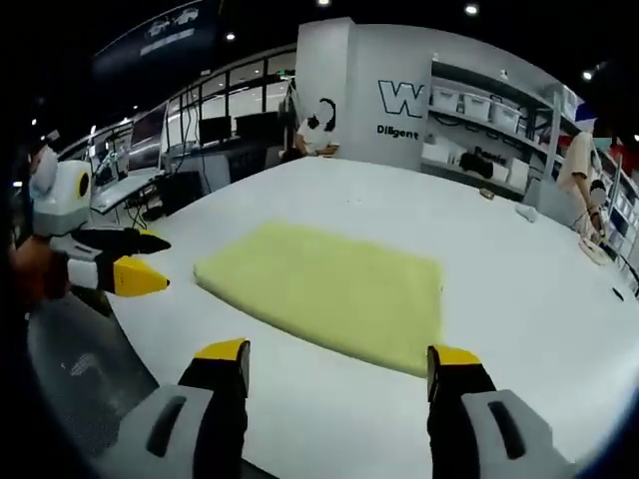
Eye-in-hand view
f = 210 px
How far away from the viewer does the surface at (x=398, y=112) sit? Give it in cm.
The surface at (x=398, y=112) sits about 207.5 centimeters away.
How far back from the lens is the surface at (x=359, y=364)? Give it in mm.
It's about 198 millimeters away.
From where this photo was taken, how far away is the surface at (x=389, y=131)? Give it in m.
It's about 2.248 meters away.
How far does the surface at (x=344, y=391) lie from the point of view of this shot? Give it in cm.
Its depth is about 17.3 centimeters.
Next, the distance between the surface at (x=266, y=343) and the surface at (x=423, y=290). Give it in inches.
Best guess: 8.8 inches.
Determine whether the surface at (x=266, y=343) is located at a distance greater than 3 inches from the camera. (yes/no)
Yes
